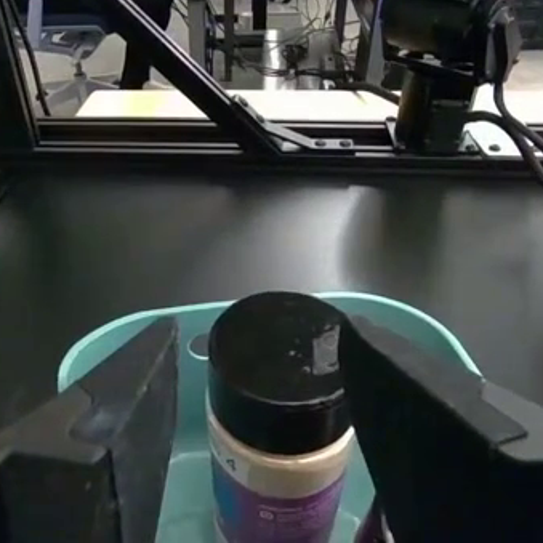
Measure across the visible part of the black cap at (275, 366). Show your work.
Physical size ~ 4.5 cm
Opposite edges: (270, 292), (282, 453)
Size in pixels = sqrt((282 - 270)**2 + (453 - 292)**2) = 161 px
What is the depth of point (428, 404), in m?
0.071
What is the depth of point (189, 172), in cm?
44.7
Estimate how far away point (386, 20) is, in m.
0.385
